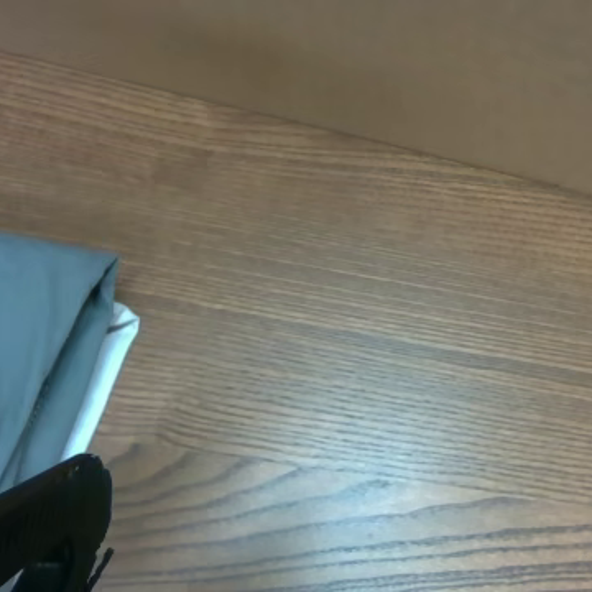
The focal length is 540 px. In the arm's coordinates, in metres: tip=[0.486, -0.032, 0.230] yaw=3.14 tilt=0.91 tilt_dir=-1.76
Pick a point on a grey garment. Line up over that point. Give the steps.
Grey garment: at (0, 336)
Spot straight below the gripper: (267, 524)
Offset right in the picture ≈ -0.131 m
Offset up in the picture ≈ 0.074 m
Picture right, in the arm's axes = (cos(yaw), sin(yaw)) = (cos(3.14), sin(3.14)) = (-1.000, 0.002)
Picture up, in the arm's axes = (-sin(yaw), cos(yaw)) = (-0.002, -1.000)
Move = offset right · picture right + offset up · picture up = -0.131 · (-1.000, 0.002) + 0.074 · (-0.002, -1.000) = (0.131, -0.074) m
New position = tip + move = (0.486, -0.032) + (0.131, -0.074) = (0.617, -0.106) m
Length of the move = √(0.131² + (-0.074)²) = 0.150 m
Already lined up (within 0.02 m)? 0.150 ≥ 0.02, so no
